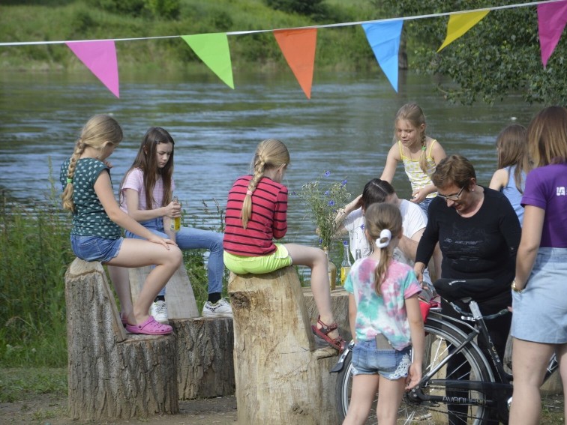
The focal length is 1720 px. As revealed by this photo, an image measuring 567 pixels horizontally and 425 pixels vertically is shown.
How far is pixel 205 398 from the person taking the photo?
1116 centimetres

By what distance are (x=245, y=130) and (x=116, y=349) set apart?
1389 inches

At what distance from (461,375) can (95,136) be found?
8.18 ft

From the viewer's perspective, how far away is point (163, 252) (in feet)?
31.9

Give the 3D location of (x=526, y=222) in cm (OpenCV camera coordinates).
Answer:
(100, 4, 706)

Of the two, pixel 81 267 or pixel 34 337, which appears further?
pixel 34 337

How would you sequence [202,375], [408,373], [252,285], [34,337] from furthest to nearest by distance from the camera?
[34,337], [202,375], [252,285], [408,373]

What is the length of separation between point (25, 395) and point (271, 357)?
8.23ft

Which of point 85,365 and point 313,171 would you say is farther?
point 313,171

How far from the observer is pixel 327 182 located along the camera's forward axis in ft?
94.0

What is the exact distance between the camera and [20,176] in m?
32.6

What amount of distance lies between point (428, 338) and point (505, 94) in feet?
42.6

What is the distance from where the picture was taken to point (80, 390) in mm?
9497

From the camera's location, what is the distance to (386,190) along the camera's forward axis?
956 centimetres

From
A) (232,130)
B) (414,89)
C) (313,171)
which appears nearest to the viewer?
(313,171)

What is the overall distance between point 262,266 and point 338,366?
1.02 meters

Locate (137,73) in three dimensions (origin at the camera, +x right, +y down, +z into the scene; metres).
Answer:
(-6.78, -6.48, 79.86)

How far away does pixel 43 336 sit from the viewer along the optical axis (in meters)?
14.2

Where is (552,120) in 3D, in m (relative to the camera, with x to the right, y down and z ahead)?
(1.13, -0.39, 7.19)

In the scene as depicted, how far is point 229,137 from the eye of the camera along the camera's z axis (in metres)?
42.8

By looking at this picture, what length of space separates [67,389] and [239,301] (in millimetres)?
2407

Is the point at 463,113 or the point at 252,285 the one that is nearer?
the point at 252,285

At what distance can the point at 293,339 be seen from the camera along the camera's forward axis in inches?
358
